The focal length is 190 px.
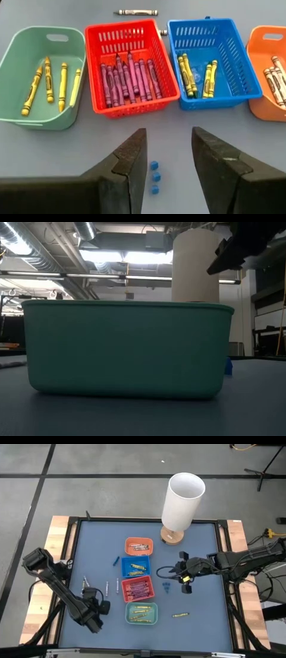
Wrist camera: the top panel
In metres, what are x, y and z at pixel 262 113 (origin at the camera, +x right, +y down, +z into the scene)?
(0.177, 0.010, 0.281)

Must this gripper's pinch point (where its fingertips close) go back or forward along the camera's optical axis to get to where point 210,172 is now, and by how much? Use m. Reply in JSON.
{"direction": "back", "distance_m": 0.030}

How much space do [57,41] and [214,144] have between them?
315 millimetres

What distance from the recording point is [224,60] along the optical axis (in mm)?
337

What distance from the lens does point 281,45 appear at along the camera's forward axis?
0.33m

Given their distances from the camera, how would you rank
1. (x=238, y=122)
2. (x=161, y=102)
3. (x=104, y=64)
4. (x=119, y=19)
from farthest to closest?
(x=119, y=19), (x=104, y=64), (x=238, y=122), (x=161, y=102)

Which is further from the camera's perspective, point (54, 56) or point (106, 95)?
point (54, 56)

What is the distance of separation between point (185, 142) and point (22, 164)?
0.23 metres

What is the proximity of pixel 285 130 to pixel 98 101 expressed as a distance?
28.5 centimetres

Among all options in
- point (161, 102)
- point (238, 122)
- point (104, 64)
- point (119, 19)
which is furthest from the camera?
point (119, 19)

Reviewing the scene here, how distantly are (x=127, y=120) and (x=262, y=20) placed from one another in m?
0.36

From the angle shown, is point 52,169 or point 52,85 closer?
point 52,169

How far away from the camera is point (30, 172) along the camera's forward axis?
0.26 m

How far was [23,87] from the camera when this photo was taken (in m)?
0.30

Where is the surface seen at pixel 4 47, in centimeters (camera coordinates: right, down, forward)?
(-24.8, -10.8, 35.6)

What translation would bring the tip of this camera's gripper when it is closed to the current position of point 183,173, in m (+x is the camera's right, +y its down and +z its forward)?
(0.041, 0.072, 0.154)

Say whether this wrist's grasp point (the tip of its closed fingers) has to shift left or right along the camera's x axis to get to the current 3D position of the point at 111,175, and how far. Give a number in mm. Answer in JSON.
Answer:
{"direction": "left", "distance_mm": 25}

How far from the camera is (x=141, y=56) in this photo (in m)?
0.35

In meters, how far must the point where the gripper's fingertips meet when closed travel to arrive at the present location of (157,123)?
0.19

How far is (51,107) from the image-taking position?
29.9 cm

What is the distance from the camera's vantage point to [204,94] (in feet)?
1.01

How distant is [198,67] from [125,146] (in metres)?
0.29

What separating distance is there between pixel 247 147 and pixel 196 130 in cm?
22.6

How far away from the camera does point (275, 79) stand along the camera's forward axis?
32.2 cm

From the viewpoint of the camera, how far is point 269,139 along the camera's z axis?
0.28 metres

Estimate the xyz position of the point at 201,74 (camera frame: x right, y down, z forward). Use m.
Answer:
(0.101, -0.056, 0.333)
